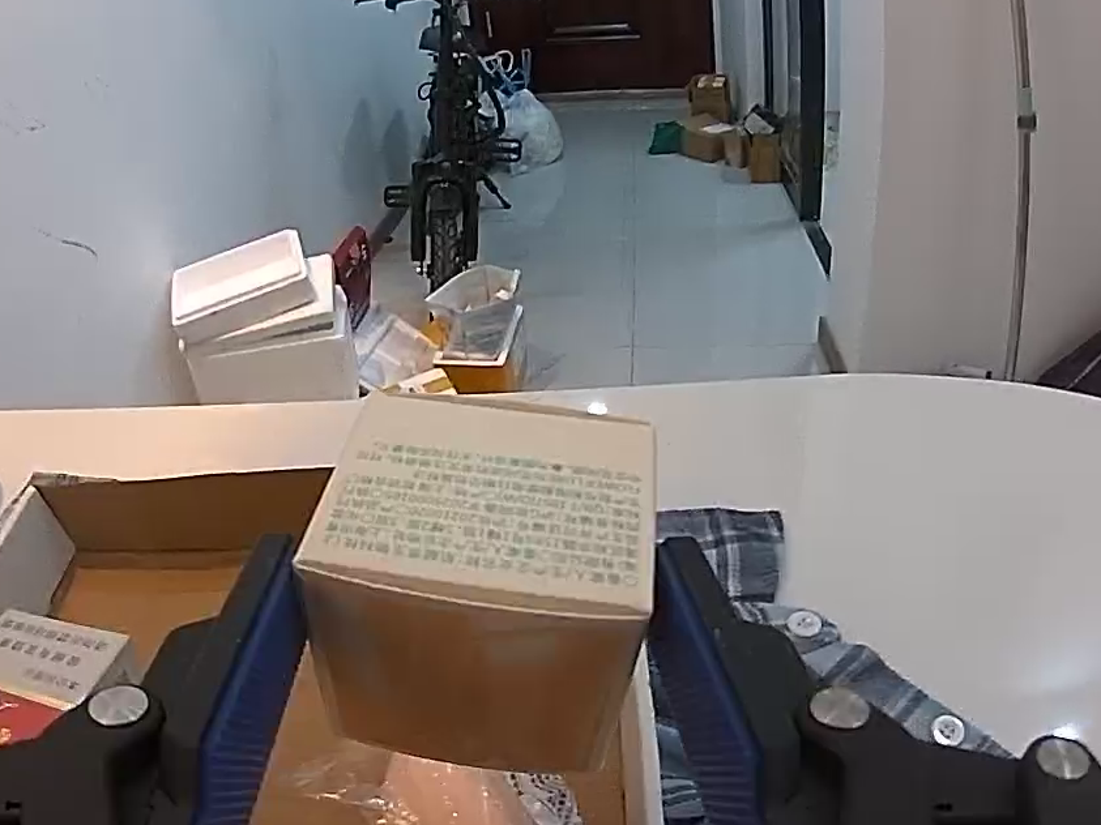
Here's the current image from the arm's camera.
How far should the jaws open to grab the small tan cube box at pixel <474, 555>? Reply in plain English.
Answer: The span of the small tan cube box at pixel <474, 555> from edge to edge is 4.8 centimeters.
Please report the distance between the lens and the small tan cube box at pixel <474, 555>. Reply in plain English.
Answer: From where the picture was taken, the small tan cube box at pixel <474, 555> is about 10.5 centimeters away.
